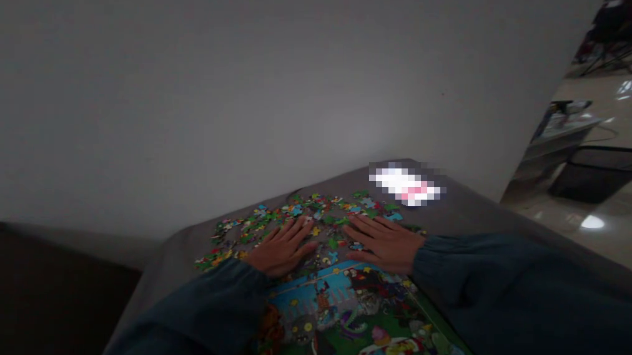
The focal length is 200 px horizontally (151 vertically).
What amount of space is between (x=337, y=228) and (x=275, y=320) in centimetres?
20.4

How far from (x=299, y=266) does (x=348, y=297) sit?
4.02 inches

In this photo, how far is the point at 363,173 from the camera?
0.514 metres

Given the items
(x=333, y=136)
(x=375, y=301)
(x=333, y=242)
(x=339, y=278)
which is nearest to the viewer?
(x=375, y=301)

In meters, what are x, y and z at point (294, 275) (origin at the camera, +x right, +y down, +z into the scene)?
(-0.035, 0.219, 0.318)

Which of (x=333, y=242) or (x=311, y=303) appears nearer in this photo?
(x=311, y=303)

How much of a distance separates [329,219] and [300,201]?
0.358 ft

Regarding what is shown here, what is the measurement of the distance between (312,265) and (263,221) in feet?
0.627

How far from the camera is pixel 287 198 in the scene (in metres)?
0.511

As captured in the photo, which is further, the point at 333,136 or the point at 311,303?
the point at 333,136

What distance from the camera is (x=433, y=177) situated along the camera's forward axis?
0.384m

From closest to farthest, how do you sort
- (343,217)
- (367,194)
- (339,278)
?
(339,278)
(343,217)
(367,194)

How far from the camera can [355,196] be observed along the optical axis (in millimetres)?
450

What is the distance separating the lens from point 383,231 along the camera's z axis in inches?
12.73

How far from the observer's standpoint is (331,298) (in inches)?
10.45

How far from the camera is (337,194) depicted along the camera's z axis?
474mm

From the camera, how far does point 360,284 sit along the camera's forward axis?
272 mm

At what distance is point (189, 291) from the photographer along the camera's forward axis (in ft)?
0.723

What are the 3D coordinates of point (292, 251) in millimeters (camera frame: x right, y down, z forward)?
(-41, 173, 339)

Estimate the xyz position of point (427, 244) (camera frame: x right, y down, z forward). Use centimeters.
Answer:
(14.1, 11.2, 24.1)

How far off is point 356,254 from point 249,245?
0.230 metres

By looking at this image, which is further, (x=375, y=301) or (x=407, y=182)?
(x=407, y=182)

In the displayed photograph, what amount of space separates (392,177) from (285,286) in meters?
0.357
